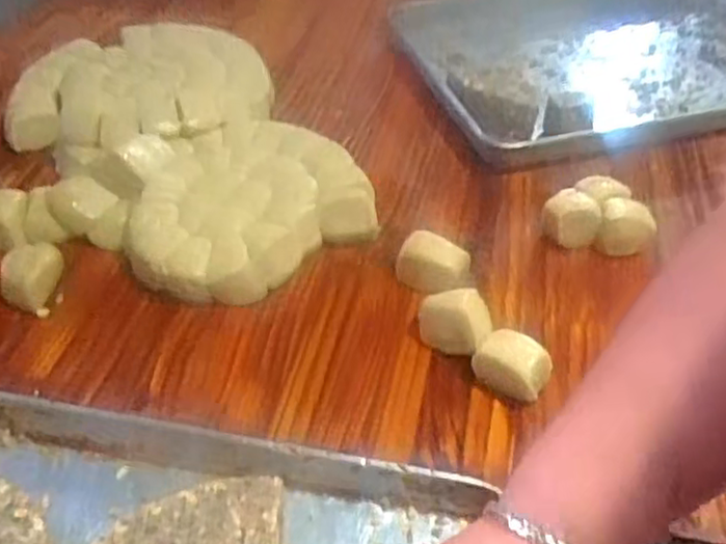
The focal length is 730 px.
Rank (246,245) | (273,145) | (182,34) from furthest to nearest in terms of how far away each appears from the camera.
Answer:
(182,34), (273,145), (246,245)

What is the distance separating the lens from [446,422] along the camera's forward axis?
637 mm

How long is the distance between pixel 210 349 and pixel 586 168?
0.518 metres

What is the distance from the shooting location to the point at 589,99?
97.8 cm

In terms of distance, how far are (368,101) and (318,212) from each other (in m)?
0.335

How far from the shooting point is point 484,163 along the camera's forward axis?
0.909 meters

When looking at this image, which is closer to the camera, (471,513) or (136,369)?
(471,513)

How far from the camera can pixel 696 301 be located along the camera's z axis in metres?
0.343

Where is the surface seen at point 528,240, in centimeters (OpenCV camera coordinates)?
(17.8, -3.4, 78.8)

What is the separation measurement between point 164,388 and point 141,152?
29.0 cm

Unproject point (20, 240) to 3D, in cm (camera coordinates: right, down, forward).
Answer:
(-36.6, -3.4, 77.8)

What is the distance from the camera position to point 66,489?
630 millimetres

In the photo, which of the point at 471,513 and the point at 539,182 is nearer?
the point at 471,513

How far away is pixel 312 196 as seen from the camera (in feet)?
2.609

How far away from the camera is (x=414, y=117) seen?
101.8 centimetres

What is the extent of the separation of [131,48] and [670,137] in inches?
29.12

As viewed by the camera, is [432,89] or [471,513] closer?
[471,513]

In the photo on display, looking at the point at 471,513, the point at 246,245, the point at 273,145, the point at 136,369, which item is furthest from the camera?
the point at 273,145

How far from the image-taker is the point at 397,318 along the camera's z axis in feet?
2.339

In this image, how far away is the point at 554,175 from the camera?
91.2cm

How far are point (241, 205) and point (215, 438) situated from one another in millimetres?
269

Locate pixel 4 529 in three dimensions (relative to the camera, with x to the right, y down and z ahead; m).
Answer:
(-0.266, 0.192, 0.542)

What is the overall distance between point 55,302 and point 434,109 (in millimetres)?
588
